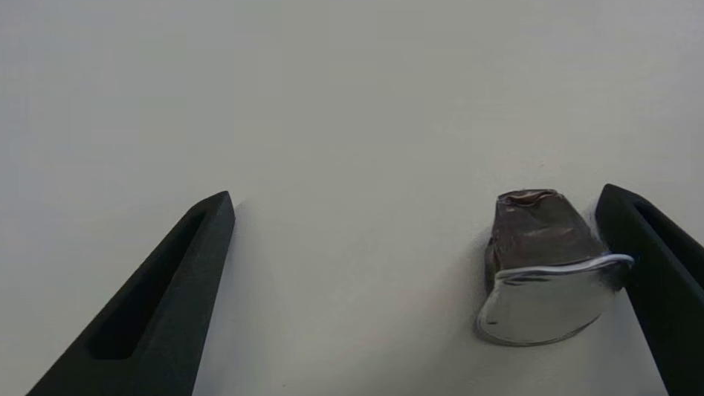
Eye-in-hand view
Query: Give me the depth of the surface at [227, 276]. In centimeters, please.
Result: 13.3 cm
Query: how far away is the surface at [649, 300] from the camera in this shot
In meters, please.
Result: 0.091 m
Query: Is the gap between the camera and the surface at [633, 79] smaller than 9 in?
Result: yes
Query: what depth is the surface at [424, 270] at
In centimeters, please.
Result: 12.7 cm
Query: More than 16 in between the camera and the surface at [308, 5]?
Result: no
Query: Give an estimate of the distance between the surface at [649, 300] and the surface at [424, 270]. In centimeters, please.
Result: 5.4 cm
